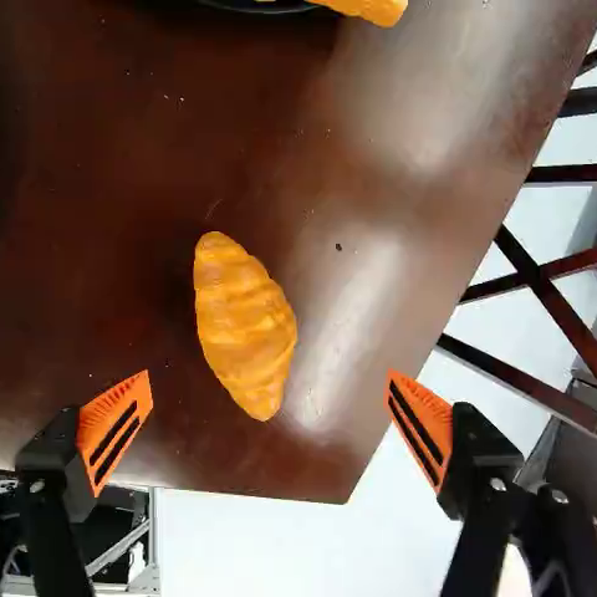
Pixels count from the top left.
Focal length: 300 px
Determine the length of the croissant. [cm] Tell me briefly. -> Roughly 12.6 centimetres.
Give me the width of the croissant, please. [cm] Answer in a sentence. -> I'd put it at 6.7 centimetres.
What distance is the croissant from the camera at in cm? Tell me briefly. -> 18.4 centimetres.
